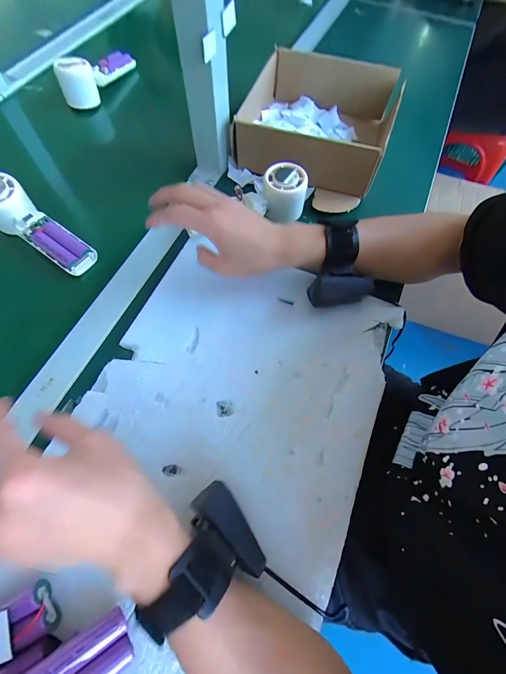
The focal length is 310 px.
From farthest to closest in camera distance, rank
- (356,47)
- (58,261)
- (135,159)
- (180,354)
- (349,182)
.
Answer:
(135,159), (356,47), (349,182), (58,261), (180,354)

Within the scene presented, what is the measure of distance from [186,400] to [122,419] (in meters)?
0.064

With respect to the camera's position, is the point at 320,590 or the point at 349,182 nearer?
the point at 320,590

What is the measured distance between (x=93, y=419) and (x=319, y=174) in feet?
1.369

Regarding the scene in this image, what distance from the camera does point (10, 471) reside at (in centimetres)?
17.7

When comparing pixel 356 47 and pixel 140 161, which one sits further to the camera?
pixel 140 161

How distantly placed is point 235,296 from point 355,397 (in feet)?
0.570

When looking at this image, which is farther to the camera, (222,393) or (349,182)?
(349,182)

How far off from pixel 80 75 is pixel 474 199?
124.5 cm

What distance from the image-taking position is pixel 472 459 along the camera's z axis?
241 millimetres

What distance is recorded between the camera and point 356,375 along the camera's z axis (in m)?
0.328

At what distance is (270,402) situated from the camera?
1.033 feet

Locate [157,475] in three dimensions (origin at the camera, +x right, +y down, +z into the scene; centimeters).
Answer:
(-9.0, 13.0, 28.7)

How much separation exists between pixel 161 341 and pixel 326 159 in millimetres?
321

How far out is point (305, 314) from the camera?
364mm

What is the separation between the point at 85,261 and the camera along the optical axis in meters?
0.388

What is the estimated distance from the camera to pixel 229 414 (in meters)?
0.314

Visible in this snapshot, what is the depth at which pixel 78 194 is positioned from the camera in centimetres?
69.1

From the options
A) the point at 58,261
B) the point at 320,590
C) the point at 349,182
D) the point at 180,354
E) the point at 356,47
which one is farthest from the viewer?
the point at 356,47

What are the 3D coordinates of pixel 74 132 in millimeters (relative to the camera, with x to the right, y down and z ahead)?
(-350, -401, 601)

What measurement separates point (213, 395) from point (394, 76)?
600mm

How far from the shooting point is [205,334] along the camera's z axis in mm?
347

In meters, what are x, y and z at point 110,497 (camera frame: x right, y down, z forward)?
(-0.089, 0.100, 0.191)
